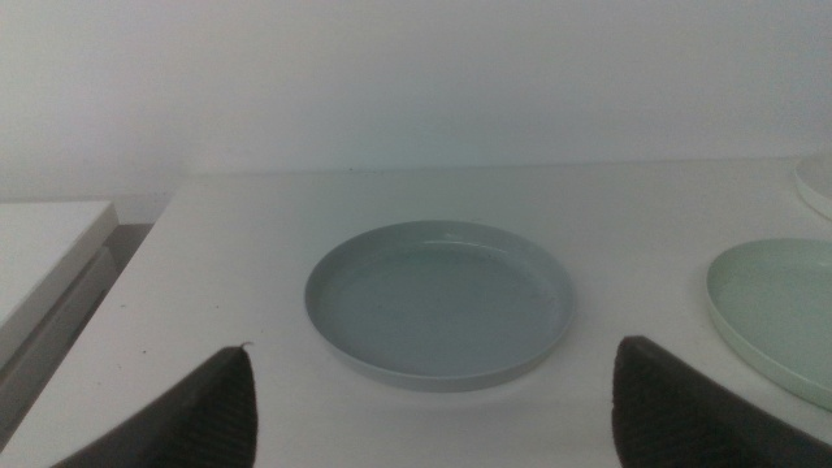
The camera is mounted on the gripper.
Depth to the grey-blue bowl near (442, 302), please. 0.418 meters, roughly.
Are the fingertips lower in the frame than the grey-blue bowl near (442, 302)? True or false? True.
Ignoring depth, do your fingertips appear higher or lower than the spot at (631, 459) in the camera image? The fingertips are higher in the camera image.
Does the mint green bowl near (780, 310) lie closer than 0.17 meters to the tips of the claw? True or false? False.
